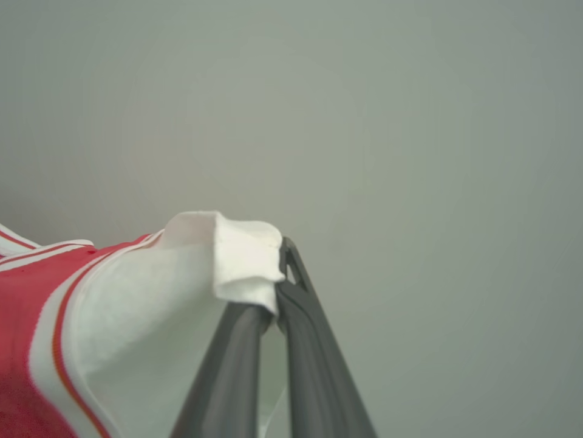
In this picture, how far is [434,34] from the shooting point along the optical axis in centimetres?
28.3

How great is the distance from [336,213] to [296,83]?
0.130m

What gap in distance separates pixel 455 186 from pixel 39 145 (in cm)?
41.7

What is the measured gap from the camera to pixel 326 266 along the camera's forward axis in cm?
30.0

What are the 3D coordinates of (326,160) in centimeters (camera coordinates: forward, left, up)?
(28.9, -3.3, 5.6)

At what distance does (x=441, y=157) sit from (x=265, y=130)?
0.568 ft

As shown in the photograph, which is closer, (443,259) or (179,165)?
(179,165)

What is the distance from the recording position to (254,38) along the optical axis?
27.6 cm

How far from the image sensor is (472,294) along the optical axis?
1.048 ft

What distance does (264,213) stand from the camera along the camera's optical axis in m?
0.287

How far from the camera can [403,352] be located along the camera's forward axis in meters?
0.317

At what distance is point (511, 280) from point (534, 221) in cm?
6.3

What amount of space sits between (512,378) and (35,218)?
53.0 centimetres

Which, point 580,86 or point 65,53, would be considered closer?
point 65,53

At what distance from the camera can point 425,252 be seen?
30.9 centimetres

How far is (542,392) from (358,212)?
0.276 metres

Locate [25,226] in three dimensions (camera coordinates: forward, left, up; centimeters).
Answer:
(29.1, 28.6, -0.8)

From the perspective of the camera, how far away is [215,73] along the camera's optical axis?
10.46 inches

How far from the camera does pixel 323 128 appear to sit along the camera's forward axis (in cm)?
28.8

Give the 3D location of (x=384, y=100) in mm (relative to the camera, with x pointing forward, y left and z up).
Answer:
(295, -89, 114)
